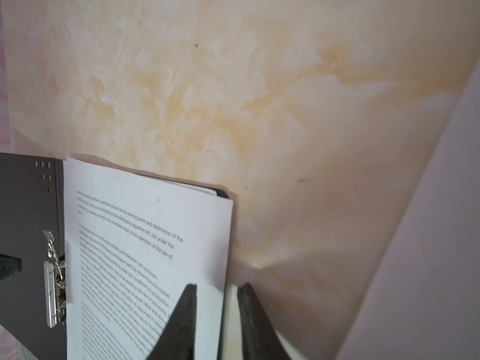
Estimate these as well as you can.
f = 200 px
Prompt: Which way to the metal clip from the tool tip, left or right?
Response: Left.

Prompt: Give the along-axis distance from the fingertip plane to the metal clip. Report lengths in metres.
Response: 0.096 metres.

